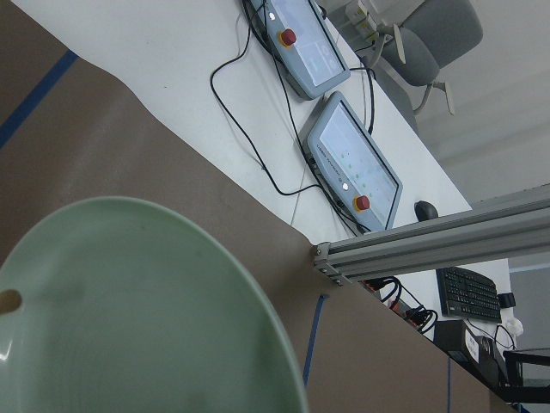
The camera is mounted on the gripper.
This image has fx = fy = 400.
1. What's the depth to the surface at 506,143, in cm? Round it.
229 cm
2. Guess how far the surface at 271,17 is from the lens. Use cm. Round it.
77 cm
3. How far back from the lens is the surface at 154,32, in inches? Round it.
23 in
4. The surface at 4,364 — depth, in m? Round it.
0.20 m
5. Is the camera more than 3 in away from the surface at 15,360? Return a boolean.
True
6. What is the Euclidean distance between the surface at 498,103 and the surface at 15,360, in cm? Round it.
271 cm
